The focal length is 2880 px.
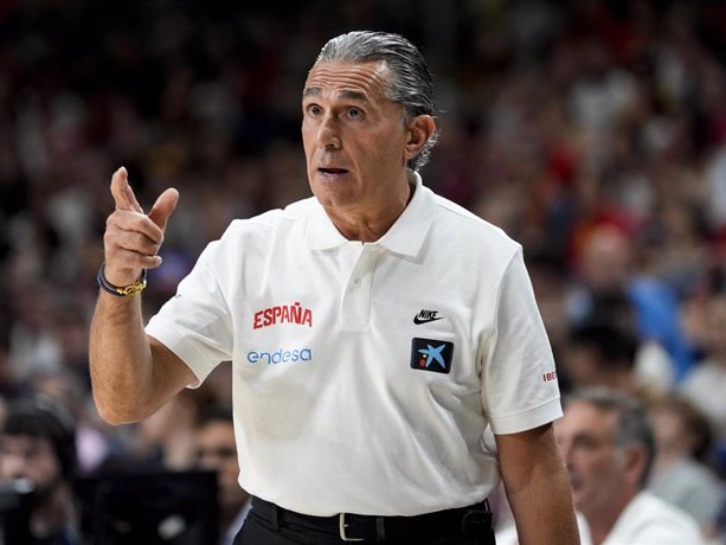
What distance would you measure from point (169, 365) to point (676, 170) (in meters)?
13.8

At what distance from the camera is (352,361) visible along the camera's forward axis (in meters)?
6.23

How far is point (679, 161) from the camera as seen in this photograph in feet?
65.8

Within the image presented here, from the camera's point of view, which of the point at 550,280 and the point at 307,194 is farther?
the point at 307,194

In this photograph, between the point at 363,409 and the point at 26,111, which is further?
the point at 26,111

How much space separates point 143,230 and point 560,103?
648 inches

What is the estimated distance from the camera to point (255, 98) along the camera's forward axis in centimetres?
2523

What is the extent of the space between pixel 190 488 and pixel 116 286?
3022mm

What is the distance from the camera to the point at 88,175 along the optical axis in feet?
77.3

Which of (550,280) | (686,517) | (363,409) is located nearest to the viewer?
(363,409)

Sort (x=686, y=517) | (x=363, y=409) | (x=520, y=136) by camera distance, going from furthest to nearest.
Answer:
(x=520, y=136), (x=686, y=517), (x=363, y=409)

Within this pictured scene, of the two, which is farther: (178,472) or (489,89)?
(489,89)

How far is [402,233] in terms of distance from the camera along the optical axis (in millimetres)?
6469

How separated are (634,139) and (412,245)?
1443 centimetres

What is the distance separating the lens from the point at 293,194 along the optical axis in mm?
21842

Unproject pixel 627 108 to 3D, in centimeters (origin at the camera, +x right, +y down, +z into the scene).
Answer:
(195, -121, 2126)

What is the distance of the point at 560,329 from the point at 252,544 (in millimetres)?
10094

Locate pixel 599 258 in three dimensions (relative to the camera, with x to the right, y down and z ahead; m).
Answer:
(1.40, -0.08, 17.05)

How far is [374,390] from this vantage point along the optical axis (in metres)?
6.19

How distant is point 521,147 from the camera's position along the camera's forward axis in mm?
21551

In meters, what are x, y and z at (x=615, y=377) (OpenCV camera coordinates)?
(1.25, 0.52, 14.29)

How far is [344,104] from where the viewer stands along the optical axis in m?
6.22

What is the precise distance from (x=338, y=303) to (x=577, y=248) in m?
13.3
